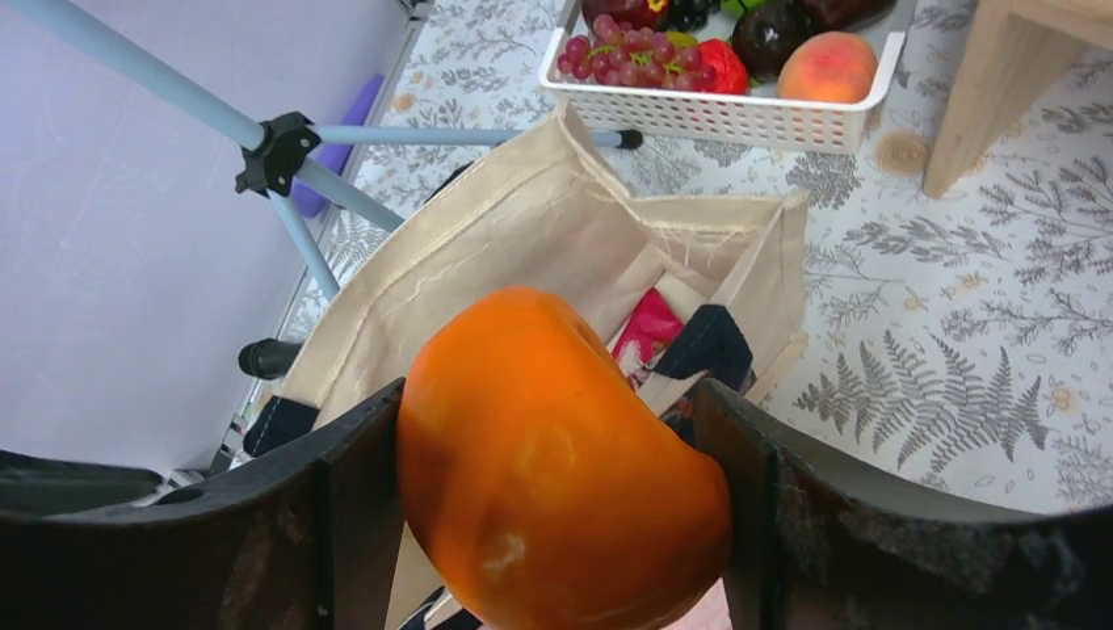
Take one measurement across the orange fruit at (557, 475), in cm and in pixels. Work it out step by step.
Actual span ≈ 5.3 cm
Opposite edges: (443, 582), (640, 399)
Apparent span = √((640 − 443)² + (582 − 399)²) = 269 px
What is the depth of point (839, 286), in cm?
45.3
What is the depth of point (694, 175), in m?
0.532
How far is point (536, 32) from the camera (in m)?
0.666
